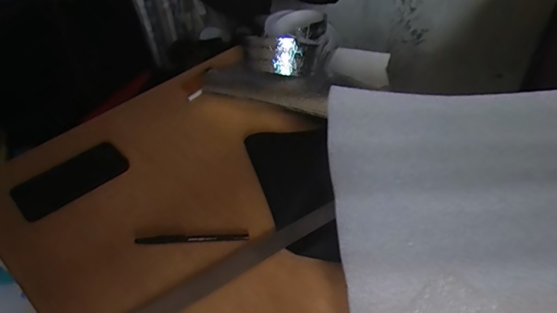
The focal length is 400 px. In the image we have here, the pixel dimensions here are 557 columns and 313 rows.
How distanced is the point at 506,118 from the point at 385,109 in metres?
0.16

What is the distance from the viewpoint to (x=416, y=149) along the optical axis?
19.61 inches

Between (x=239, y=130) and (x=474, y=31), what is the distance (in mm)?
807

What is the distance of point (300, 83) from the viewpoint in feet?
2.22

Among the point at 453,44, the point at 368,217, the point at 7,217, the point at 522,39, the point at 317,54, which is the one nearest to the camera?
the point at 368,217

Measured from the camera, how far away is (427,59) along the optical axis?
4.104 ft

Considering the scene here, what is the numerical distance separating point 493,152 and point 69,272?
557 millimetres

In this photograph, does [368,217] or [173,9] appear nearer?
[368,217]

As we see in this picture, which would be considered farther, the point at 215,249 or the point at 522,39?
the point at 522,39

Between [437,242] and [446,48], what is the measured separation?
0.91 meters

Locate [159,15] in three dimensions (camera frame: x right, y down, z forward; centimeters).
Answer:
(-46.6, -55.2, 158.1)

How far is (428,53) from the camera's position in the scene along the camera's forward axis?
4.067 ft

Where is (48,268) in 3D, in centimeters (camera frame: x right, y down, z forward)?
(-29.6, 14.5, 52.2)

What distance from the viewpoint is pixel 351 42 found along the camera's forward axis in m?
1.35

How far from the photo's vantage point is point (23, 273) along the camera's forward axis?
1.704ft

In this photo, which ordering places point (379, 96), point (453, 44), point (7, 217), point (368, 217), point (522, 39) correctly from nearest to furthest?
point (368, 217)
point (379, 96)
point (7, 217)
point (522, 39)
point (453, 44)

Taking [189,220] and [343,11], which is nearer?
[189,220]

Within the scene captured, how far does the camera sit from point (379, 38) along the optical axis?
51.29 inches

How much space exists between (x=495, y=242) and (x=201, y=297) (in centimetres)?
33.9

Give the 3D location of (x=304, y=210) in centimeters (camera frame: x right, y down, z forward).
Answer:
(3.6, 7.6, 56.8)

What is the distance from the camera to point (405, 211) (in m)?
0.46

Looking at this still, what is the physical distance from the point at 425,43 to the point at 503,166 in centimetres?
83.9

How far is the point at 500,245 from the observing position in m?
0.45
